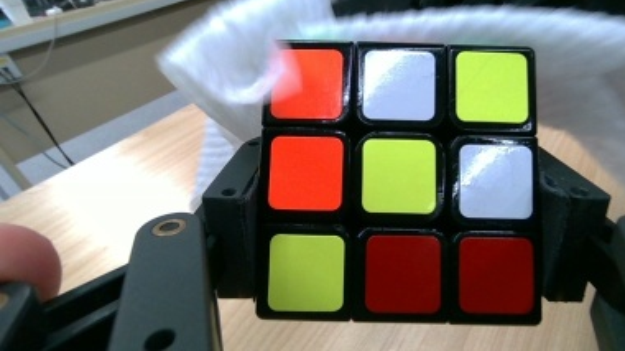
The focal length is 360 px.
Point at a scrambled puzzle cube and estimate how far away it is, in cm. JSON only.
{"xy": [398, 180], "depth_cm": 7.8}
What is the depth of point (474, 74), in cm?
7.9
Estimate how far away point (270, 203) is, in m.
0.079
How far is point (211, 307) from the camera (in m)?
0.053
